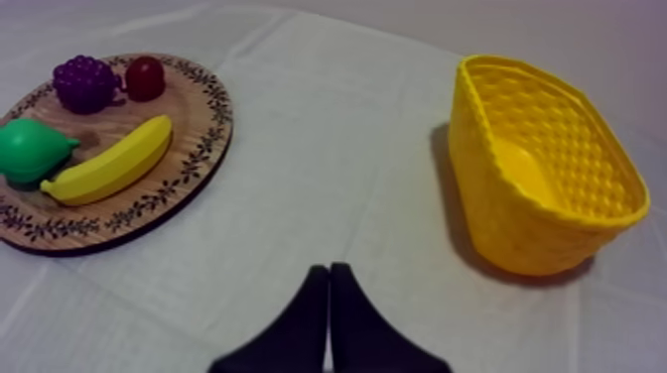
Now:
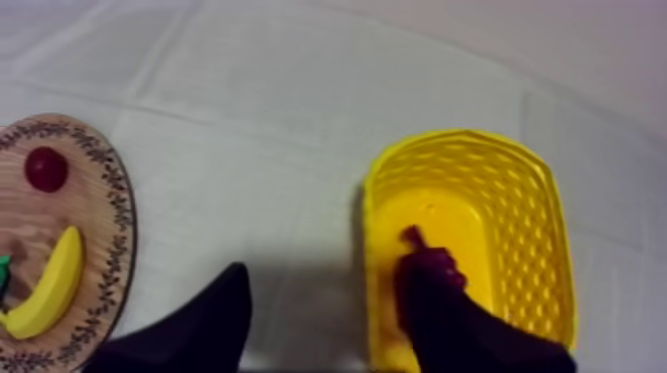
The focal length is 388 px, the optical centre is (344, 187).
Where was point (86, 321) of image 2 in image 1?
[158, 191]
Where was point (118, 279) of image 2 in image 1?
[208, 157]
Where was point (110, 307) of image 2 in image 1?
[192, 178]
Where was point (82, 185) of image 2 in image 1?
[180, 97]
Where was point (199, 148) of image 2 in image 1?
[296, 89]
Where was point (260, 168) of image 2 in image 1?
[351, 107]
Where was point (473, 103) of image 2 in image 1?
hidden
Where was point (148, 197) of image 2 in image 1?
[246, 112]
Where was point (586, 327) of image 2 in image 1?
[645, 261]
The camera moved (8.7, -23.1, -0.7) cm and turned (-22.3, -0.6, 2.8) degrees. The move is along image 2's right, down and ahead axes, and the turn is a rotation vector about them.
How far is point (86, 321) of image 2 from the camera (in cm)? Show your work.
Match in image 1: (158, 191)
Lens distortion: too large to triangulate
Depth ≈ 29.1 cm
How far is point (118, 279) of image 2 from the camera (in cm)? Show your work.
Match in image 1: (208, 157)
Lens distortion: too large to triangulate
Depth ≈ 30.9 cm
